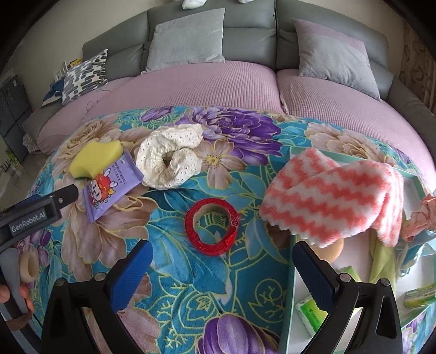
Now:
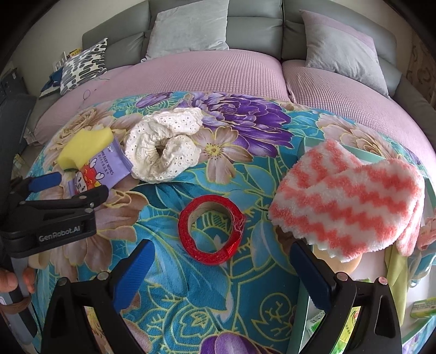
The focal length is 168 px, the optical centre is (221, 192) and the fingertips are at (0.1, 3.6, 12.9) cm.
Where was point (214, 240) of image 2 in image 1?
[215, 235]
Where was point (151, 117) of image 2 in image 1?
[159, 133]
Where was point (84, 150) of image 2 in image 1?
[97, 161]
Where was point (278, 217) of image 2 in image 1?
[266, 214]
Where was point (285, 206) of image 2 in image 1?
[271, 204]
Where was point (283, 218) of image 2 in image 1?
[270, 214]
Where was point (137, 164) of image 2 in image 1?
[146, 173]
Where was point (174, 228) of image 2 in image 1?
[181, 227]
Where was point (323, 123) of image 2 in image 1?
[311, 131]
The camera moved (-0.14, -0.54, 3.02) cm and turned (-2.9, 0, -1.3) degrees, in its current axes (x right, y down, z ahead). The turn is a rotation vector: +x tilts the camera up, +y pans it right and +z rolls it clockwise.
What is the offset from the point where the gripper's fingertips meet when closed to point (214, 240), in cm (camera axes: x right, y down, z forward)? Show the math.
In image 1: (215, 235)
Lens distortion: small
Without the rotation = (215, 235) rotated by (2.9, 0, 1.3) degrees = (214, 226)
Disparity in y = 226 - 240 = -14 px
Pixels from centre = 226 - 192 = 34 px
Depth = (focal length * move down - pixels from centre * move ahead) / disparity = (168 * (-0.54) - 34 * 3.02) / (-14) = (-90.72 - 102.68) / (-14) = -193.4 / (-14) = 13.8 cm
Right of the camera = (x - centre x) * depth / focal length = (214 - 221) * 13.8 / 168 = -0.6 cm
Down from the camera = (y - centre y) * depth / focal length = (240 - 192) * 13.8 / 168 = 3.9 cm
From the fingertips = (right, down, depth) - fingertips = (-0.6, 3.9, 13.8) - (0.1, 3.6, 12.9) = (-0.7, 0.3, 0.9) cm
Between the fingers? maybe
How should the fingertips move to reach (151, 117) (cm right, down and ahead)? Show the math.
In image 1: (159, 133)
Lens distortion: too large to triangulate
Estimated depth: about 15.3 cm
Right of the camera: about -7.3 cm
Down from the camera: about -7.8 cm
From the fingertips = (right, down, depth) - fingertips = (-7.3, -7.8, 15.3) - (0.1, 3.6, 12.9) = (-7.4, -11.4, 2.4) cm
Between the fingers? no
